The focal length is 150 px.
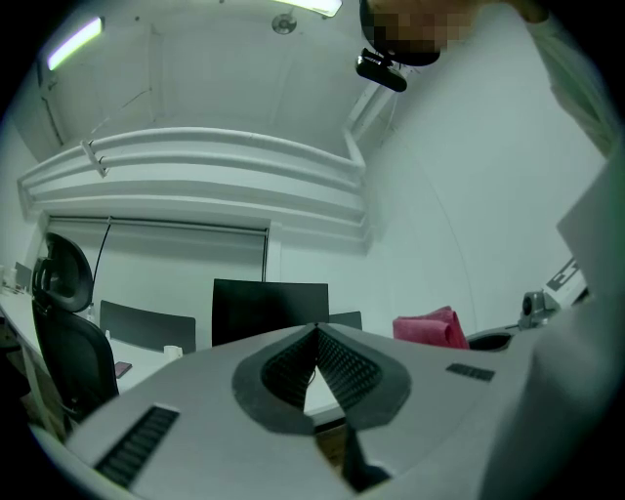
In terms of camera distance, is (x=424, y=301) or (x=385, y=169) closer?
(x=424, y=301)

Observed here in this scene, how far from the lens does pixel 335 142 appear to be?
1.782 m

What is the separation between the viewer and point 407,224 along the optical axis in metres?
1.134

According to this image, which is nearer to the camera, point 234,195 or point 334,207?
point 234,195

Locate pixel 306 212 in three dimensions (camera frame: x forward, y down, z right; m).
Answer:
(1.391, -0.371, -0.070)

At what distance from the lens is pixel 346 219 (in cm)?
155.8

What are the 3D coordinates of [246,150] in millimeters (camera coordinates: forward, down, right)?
(1302, -1056, -704)

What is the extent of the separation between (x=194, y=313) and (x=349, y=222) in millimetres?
1679

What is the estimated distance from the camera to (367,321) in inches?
49.03

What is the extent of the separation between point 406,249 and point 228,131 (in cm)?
159.6

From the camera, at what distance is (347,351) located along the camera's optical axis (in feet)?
0.236

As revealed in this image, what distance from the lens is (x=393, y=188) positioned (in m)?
1.280

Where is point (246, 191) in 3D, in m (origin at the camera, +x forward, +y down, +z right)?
(1.161, -0.511, -0.577)

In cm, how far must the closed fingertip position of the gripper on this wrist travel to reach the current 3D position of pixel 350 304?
125.0

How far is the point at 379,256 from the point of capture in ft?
4.528

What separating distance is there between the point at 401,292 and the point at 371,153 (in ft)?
5.270

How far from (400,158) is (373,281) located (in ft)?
4.133

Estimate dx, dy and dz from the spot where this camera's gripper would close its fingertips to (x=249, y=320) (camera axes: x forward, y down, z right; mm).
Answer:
(508, 273, -305)

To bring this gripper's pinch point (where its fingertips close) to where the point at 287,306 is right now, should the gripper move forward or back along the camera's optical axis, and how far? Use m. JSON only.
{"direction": "forward", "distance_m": 0.609}

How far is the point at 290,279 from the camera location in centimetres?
112.5

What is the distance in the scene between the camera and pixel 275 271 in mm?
1083

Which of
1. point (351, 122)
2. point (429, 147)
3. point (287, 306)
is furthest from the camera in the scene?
point (351, 122)

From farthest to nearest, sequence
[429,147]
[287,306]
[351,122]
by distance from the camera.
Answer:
1. [351,122]
2. [429,147]
3. [287,306]

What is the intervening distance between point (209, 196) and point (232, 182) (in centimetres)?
25.5

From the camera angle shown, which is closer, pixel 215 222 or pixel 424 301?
pixel 424 301

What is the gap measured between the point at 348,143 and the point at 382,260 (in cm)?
118.1

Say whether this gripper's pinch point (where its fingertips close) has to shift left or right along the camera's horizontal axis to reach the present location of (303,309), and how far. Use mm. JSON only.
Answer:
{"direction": "left", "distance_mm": 62}
